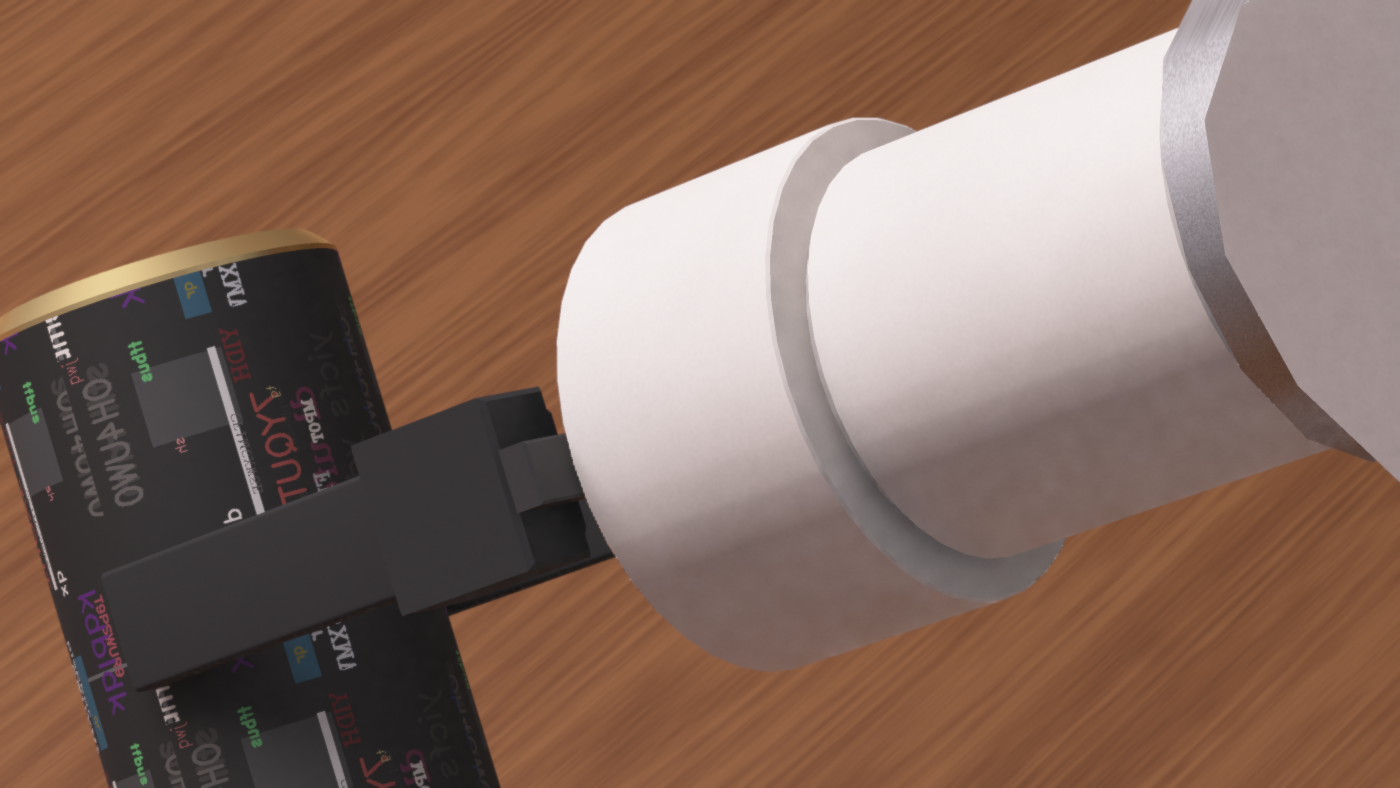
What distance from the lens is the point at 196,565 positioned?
0.95 m

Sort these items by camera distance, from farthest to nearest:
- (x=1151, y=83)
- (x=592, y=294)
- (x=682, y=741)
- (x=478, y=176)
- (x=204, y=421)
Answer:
(x=478, y=176) → (x=682, y=741) → (x=204, y=421) → (x=592, y=294) → (x=1151, y=83)

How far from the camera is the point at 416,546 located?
91.0 cm

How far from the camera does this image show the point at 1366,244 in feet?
2.65

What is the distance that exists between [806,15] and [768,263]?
2.785 ft

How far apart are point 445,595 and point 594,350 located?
4.7 centimetres

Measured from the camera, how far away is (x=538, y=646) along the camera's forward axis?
149.3 centimetres

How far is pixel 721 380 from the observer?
883mm

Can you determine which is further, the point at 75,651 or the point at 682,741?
the point at 682,741

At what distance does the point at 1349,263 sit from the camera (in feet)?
2.66

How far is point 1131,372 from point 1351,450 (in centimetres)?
3.5

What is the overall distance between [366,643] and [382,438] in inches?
2.77

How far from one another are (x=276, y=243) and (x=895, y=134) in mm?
125

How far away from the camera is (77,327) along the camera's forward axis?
97.2cm

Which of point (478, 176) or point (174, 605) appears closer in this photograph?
point (174, 605)

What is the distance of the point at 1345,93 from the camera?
79.4 cm

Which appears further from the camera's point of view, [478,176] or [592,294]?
[478,176]

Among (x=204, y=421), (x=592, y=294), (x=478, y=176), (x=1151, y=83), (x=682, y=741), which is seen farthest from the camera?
(x=478, y=176)

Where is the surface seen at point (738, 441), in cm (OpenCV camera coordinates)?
(0.6, 0.7, 88.2)

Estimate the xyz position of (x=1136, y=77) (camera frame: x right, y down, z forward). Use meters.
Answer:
(0.066, -0.048, 0.855)

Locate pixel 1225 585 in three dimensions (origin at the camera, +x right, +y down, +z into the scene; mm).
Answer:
(141, 51, 1509)

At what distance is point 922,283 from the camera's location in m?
0.87
